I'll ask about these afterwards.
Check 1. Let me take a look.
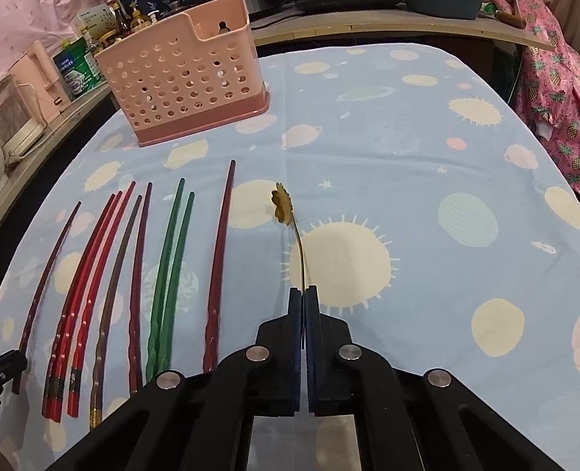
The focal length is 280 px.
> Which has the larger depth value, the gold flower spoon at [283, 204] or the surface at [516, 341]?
The gold flower spoon at [283, 204].
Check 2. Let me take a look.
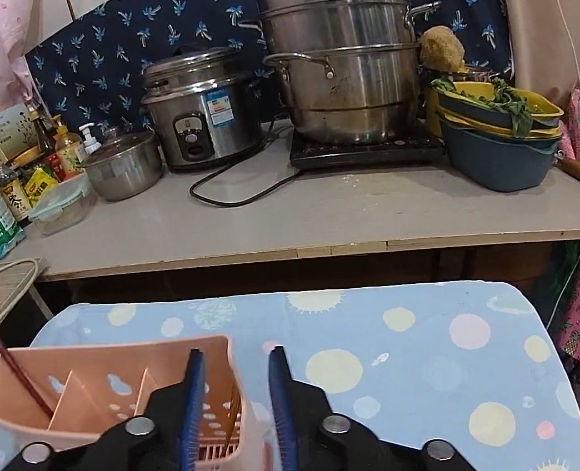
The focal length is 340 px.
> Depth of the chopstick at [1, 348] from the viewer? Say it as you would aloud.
Eighteen centimetres.
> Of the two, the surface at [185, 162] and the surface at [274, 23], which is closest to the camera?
The surface at [274, 23].
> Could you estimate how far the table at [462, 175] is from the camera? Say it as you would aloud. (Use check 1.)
Nineteen centimetres.
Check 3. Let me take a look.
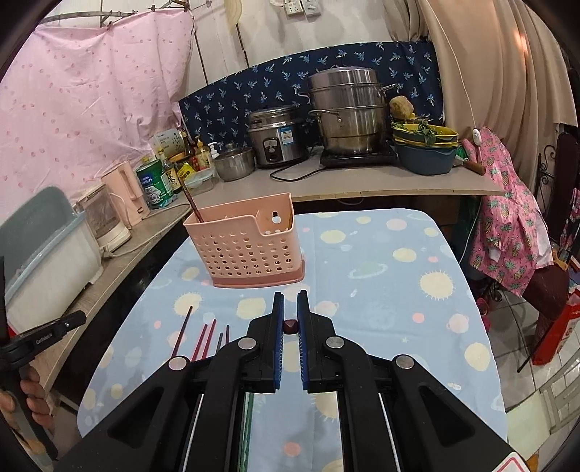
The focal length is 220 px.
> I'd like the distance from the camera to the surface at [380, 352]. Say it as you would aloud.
Twenty-six centimetres.
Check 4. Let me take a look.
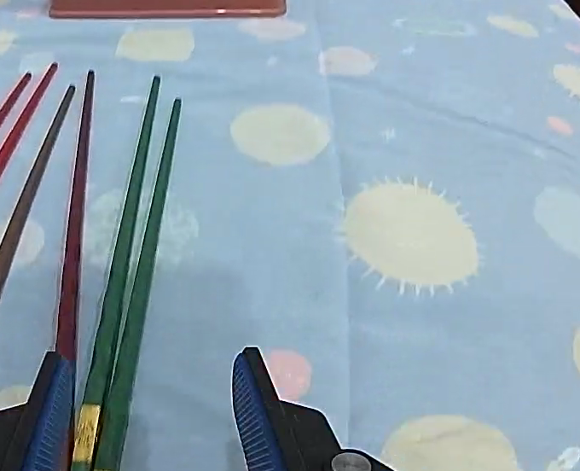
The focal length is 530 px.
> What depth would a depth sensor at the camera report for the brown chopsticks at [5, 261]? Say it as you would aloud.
Twenty centimetres.
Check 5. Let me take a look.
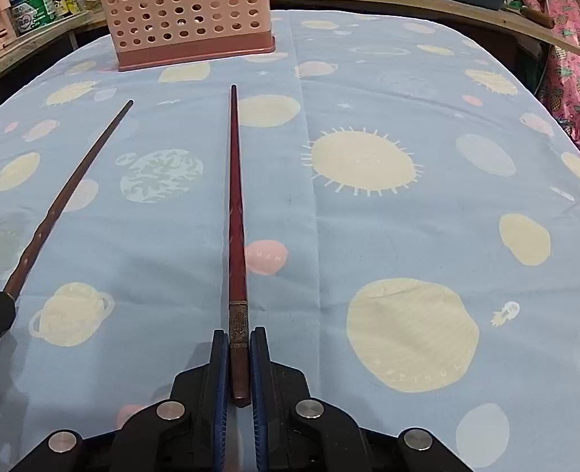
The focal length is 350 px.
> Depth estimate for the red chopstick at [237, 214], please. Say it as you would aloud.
Seventeen centimetres.
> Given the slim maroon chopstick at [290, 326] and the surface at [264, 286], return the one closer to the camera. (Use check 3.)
The slim maroon chopstick at [290, 326].
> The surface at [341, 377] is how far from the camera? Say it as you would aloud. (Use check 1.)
Seven centimetres.
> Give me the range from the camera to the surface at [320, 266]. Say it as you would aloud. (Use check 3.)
Forty-two centimetres.
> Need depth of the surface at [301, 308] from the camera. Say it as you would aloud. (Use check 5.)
Fourteen centimetres.
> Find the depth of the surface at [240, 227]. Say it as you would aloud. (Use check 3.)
Thirty-four centimetres.
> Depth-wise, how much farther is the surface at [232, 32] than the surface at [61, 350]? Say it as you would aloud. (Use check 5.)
Twenty centimetres.
